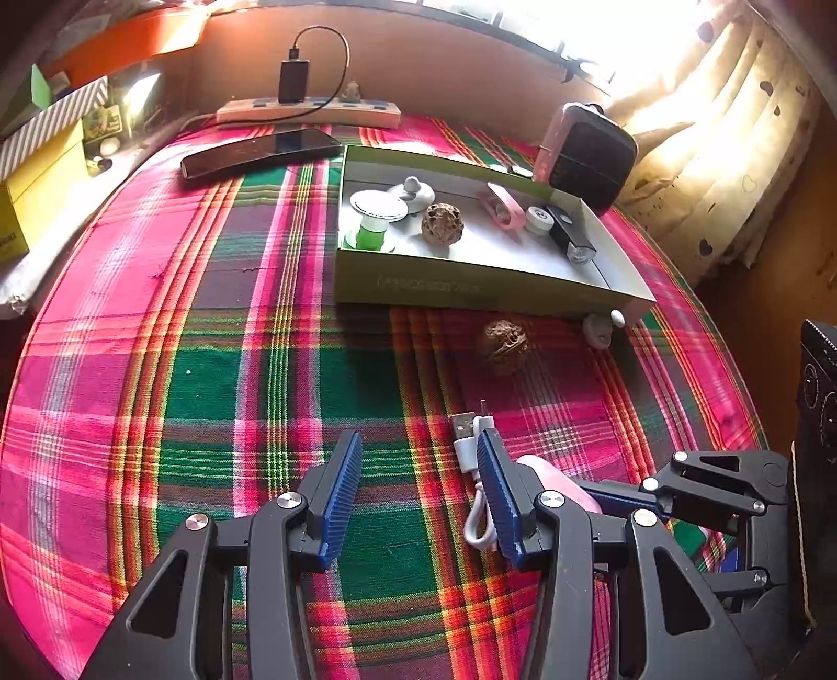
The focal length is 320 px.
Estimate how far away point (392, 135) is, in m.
0.344
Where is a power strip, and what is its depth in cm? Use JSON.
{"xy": [364, 114], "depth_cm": 33.8}
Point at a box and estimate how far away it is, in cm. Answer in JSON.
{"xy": [495, 270], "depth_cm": 16.0}
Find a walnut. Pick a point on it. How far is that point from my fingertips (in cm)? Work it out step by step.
Where the fingertips would meet: pixel (418, 439), depth ≈ 13.1 cm
Walnut: pixel (501, 343), depth ≈ 15.2 cm
Ahead = object depth - fingertip depth = 15.2 - 13.1 = 2.1 cm
Right of the fingertips ≈ 4.0 cm
Down from the fingertips ≈ -4.1 cm
Straight-line distance = sqrt(ahead^2 + right^2 + down^2) = sqrt(2.1^2 + 4.0^2 + (-4.1)^2) = 6.1 cm
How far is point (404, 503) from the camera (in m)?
0.121
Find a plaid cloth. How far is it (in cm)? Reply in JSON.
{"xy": [193, 366], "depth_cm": 12.7}
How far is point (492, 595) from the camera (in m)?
0.105
